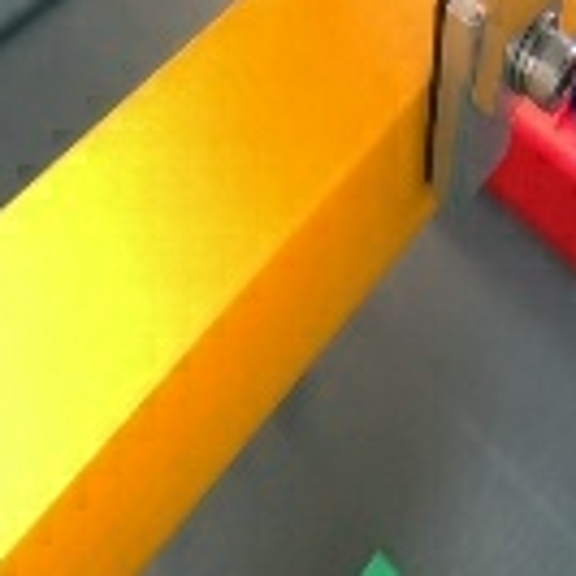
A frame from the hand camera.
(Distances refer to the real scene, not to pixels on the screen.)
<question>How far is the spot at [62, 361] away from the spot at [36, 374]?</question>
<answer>It comes to 0.004 m.</answer>
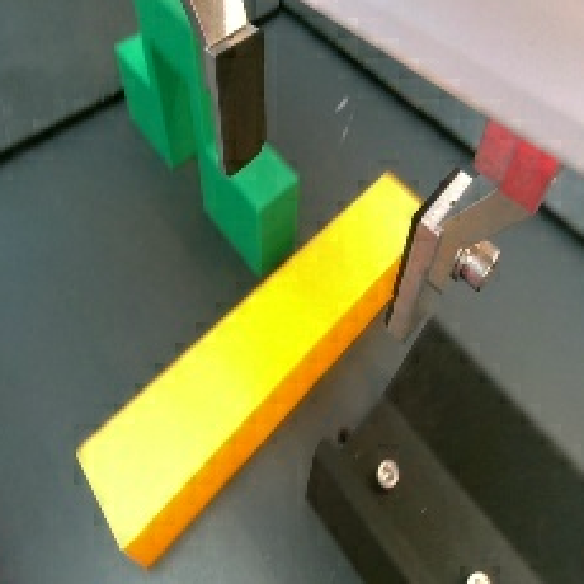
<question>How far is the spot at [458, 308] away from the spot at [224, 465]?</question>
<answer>It comes to 0.160 m.</answer>
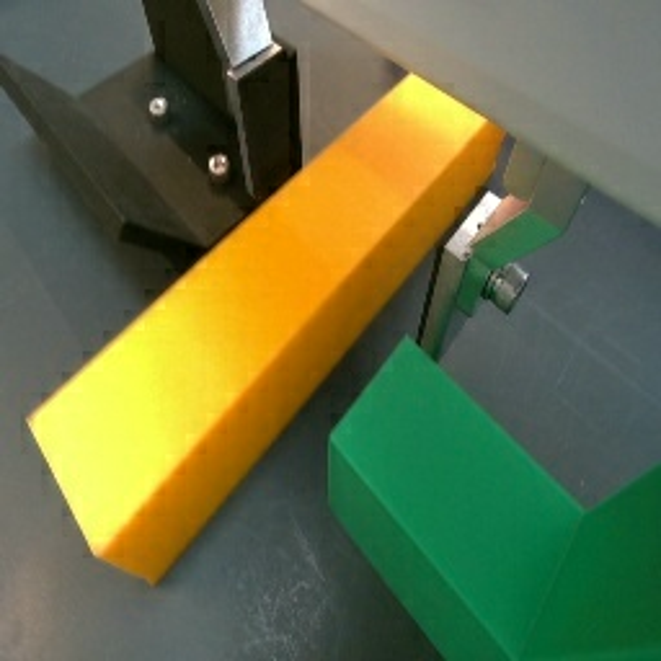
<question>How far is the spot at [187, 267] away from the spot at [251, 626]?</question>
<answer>It comes to 0.108 m.</answer>
